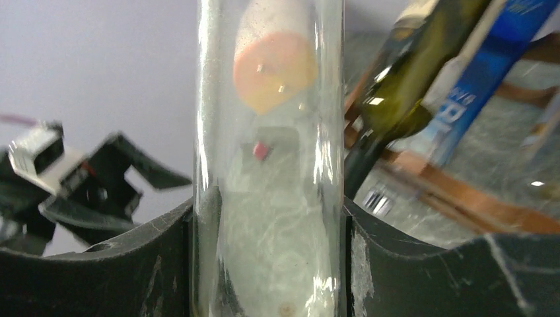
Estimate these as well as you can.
[INFO] real distance the spot at pixel (455, 97) to the spot at pixel (506, 133): 8 in
[INFO] less depth (the spot at pixel (455, 97) vs the spot at pixel (225, 251)): the spot at pixel (225, 251)
[INFO] the spot at pixel (157, 242) camera depth: 3 in
[INFO] which nearer the spot at pixel (504, 173) vs the spot at pixel (135, 292): the spot at pixel (135, 292)
[INFO] distance between the spot at pixel (157, 242) and the spot at pixel (504, 173): 19 in
[INFO] viewer distance to the spot at pixel (457, 236): 17 in
